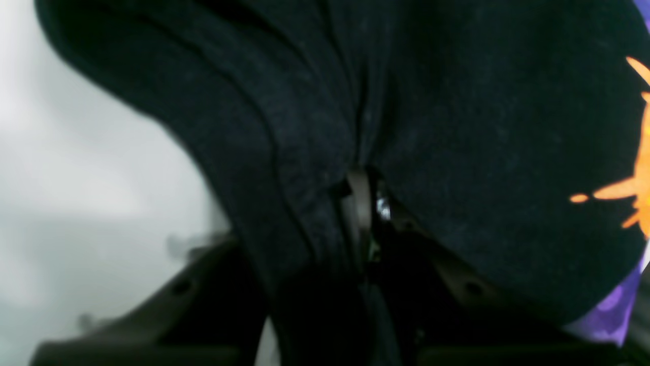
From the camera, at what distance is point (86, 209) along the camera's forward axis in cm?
10.0

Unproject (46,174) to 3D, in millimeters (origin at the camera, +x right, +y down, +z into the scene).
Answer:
(-99, -4, 94)

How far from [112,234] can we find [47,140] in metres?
0.038

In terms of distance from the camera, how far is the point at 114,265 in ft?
0.355

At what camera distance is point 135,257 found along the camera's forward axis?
4.28 inches

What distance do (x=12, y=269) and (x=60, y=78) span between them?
0.250 feet

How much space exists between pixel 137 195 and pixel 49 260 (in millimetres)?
44

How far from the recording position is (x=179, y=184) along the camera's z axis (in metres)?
0.103

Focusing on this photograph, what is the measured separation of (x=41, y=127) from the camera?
9.0 centimetres

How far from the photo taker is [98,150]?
0.095 metres

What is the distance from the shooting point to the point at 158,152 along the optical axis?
98 mm

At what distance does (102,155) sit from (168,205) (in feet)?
0.089

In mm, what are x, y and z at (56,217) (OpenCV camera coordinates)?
(-100, 12, 99)

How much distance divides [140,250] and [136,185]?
0.027 meters

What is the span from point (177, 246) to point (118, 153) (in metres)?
0.040

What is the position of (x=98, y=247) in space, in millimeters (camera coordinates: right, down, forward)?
(-89, 24, 105)

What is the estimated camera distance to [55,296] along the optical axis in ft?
0.355

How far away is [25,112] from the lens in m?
0.087
